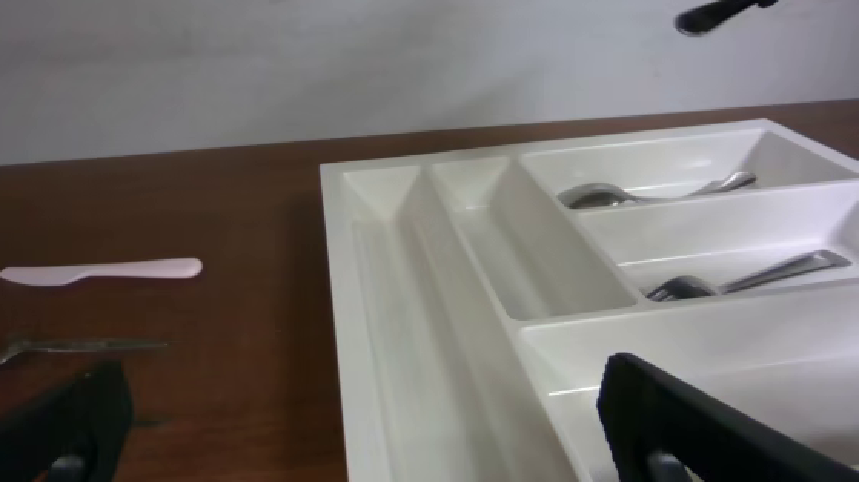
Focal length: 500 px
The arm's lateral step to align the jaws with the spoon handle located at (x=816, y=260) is 13.2 in to the right.
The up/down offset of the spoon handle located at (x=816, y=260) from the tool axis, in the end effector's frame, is 5.0 in down.
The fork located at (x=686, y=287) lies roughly 13.1 in from the fingertips.
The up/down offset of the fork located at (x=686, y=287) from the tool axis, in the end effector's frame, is 5.1 in down.
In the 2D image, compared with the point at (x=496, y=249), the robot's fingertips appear lower.
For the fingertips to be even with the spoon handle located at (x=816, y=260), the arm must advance 9.6 in.
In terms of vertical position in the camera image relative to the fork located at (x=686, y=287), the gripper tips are further down.
